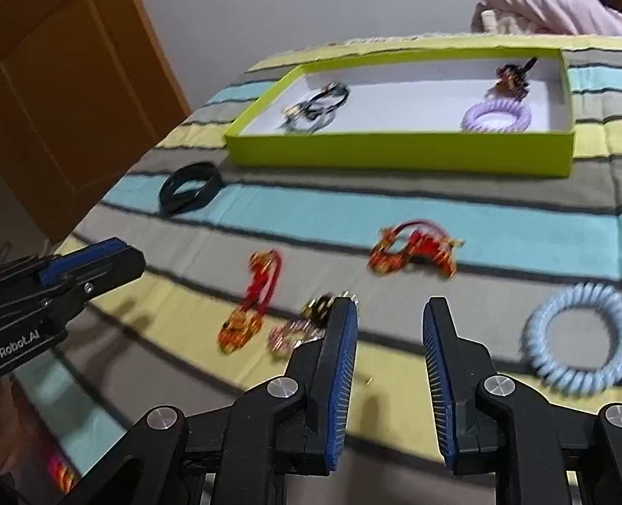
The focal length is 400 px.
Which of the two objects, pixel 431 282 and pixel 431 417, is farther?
pixel 431 282

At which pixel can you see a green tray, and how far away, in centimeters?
[402, 157], 25.9 centimeters

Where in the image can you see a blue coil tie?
(582,338)

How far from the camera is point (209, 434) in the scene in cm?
7.5

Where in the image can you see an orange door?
(33, 22)

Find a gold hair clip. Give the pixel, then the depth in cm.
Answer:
(305, 323), 21.0 cm

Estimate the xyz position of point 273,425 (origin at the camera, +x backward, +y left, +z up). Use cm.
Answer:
(-7.3, 0.8, -3.3)

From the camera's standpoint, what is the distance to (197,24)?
1.21m

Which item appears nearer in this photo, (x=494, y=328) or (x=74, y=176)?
(x=494, y=328)

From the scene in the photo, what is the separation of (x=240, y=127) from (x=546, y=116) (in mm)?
264

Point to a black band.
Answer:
(191,187)

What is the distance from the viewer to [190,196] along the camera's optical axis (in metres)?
0.33

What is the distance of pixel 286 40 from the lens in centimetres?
125.5

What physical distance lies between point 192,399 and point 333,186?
17.3cm

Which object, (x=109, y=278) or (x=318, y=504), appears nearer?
(x=318, y=504)

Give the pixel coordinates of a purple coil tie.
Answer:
(496, 117)

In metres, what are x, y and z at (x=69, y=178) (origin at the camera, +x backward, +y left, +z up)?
(-1.320, 0.947, 0.250)

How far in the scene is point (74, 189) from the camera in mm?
1361

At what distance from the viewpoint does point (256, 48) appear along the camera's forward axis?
1.28 m

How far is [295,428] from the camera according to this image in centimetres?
7.5

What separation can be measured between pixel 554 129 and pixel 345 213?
0.17 meters

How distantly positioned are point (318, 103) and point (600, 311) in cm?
31.2

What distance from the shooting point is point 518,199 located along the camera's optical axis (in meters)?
0.21
